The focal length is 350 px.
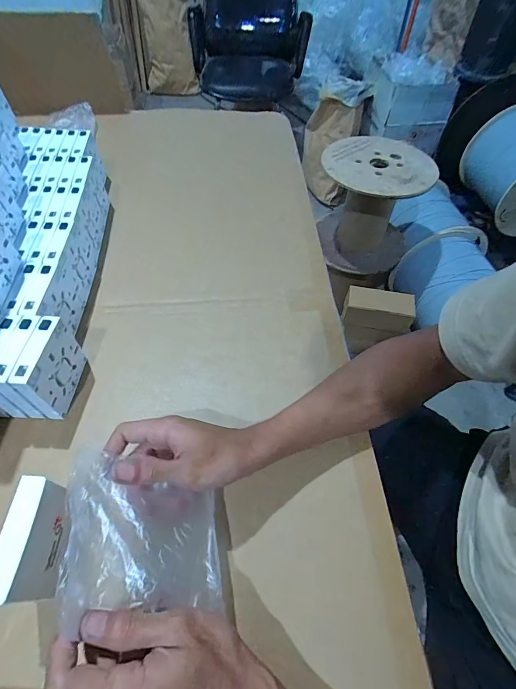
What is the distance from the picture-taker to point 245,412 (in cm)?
41.5

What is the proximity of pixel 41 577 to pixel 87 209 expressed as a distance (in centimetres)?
47.9

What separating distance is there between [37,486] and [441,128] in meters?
1.992

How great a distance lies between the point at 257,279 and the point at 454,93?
1681 millimetres

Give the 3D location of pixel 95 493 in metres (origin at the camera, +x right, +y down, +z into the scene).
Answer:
(-0.133, 0.122, 0.284)

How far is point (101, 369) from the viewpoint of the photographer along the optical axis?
0.453 m

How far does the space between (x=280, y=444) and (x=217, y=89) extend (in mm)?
2080

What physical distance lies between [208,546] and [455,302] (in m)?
0.343

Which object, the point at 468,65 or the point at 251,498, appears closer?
the point at 251,498

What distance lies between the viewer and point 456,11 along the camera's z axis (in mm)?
1618

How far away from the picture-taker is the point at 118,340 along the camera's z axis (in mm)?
485

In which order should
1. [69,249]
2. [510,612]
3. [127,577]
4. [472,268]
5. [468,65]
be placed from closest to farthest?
[127,577] < [510,612] < [69,249] < [472,268] < [468,65]

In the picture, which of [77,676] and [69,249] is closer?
[77,676]

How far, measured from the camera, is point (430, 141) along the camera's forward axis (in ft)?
5.260

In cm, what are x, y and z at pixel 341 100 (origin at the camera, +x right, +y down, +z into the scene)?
(37.4, -109.0, 155.6)

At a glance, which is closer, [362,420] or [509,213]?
[362,420]

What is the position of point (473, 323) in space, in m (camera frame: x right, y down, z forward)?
(0.207, -0.020, 0.335)

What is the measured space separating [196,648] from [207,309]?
0.380m

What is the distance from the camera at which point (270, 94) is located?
193.8 centimetres

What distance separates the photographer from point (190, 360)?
469 mm

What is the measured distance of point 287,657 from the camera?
0.292m

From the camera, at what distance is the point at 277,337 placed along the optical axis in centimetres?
48.6

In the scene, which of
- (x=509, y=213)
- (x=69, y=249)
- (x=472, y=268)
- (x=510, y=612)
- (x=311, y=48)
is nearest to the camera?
(x=510, y=612)
